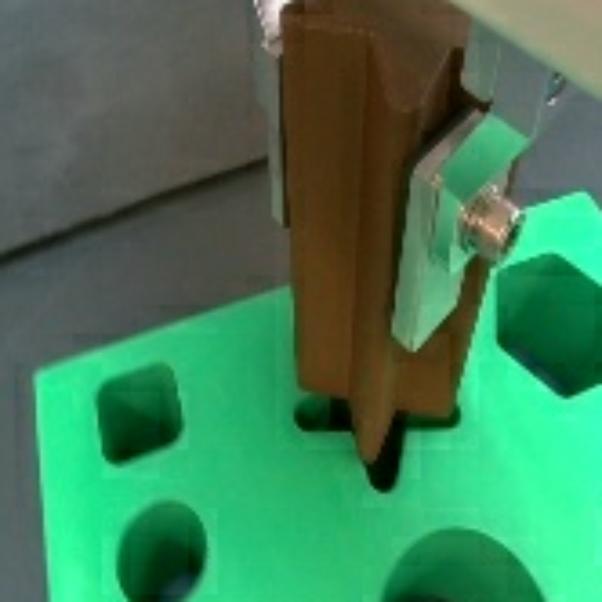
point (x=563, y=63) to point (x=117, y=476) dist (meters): 0.15
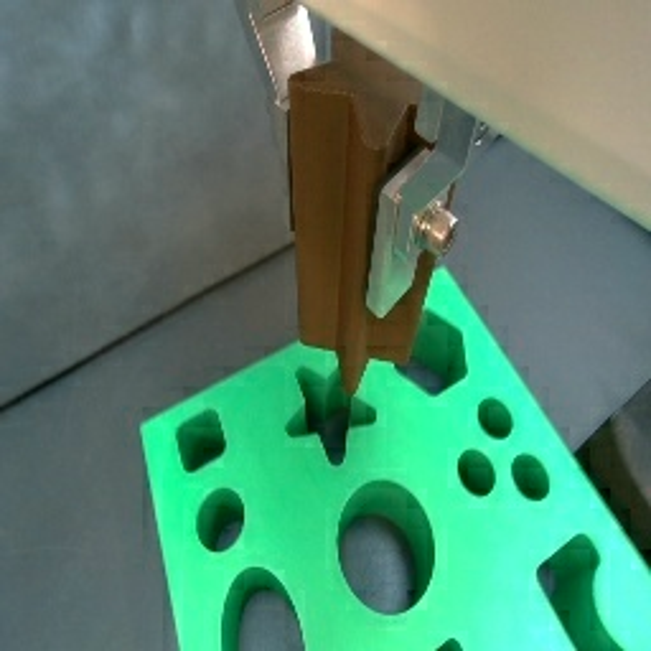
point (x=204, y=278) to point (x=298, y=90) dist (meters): 0.25
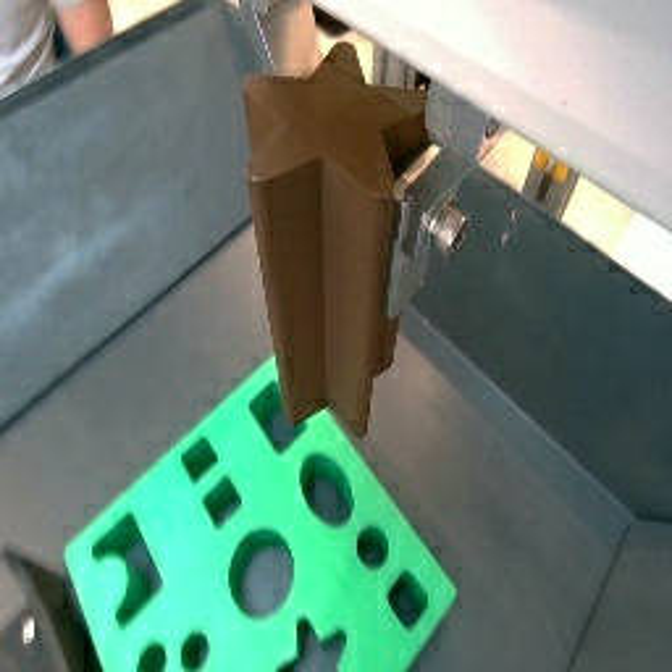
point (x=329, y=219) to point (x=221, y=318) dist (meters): 0.41
